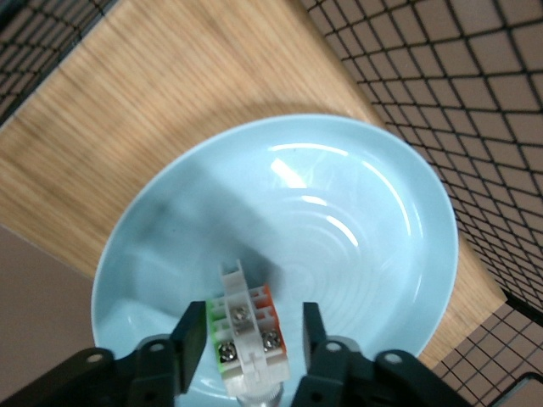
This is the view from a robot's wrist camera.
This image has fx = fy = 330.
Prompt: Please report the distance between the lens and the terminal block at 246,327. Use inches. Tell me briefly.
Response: In camera coordinates, the terminal block at 246,327 has a depth of 5.6 inches.

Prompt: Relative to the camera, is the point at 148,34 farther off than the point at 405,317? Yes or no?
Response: No

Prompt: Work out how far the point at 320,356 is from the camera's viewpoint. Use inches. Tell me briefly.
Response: The estimated depth of the point at 320,356 from the camera is 4.4 inches.

